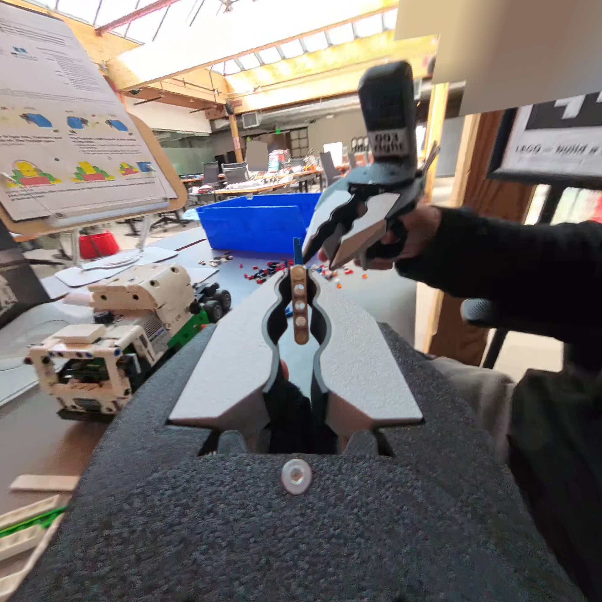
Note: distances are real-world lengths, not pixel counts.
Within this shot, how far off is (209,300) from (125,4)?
785.3 centimetres

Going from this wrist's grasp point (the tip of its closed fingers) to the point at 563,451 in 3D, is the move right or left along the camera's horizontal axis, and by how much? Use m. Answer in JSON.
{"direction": "right", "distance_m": 0.236}

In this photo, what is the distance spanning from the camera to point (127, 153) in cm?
54.7

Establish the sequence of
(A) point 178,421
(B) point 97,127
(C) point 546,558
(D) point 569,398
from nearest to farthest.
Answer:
1. (C) point 546,558
2. (A) point 178,421
3. (D) point 569,398
4. (B) point 97,127

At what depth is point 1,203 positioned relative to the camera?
15.52 inches

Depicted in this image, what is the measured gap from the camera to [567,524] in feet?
0.64

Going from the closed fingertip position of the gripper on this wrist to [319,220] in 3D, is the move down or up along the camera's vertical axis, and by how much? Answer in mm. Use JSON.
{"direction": "up", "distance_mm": 62}

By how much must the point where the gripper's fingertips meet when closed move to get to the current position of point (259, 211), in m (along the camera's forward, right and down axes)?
(0.386, -0.089, -0.176)

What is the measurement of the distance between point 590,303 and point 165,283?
0.46 meters

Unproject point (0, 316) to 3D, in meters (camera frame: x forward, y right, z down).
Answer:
(0.353, -0.420, 0.022)

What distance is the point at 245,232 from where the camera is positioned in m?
0.59

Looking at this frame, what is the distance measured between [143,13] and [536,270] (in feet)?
24.38

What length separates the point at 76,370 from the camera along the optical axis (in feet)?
0.65

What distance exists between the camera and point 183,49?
481.0 cm

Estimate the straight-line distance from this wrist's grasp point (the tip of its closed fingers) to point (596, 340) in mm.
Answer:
405

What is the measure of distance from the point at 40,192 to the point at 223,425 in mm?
599

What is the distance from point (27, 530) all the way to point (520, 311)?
1.611ft

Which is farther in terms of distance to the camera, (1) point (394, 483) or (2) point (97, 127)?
(2) point (97, 127)

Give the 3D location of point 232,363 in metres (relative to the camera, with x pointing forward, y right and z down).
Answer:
(0.079, -0.021, 0.020)

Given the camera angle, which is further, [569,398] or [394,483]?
[569,398]

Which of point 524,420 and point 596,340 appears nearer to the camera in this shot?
point 524,420

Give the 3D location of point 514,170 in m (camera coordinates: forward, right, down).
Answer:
(0.529, 0.449, -0.273)

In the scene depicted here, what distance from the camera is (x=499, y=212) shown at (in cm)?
69.8

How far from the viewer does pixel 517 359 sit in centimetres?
119.2

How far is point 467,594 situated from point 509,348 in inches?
63.17

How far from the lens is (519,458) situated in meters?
0.26

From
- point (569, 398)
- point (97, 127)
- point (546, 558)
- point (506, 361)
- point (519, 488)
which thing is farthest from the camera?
point (506, 361)
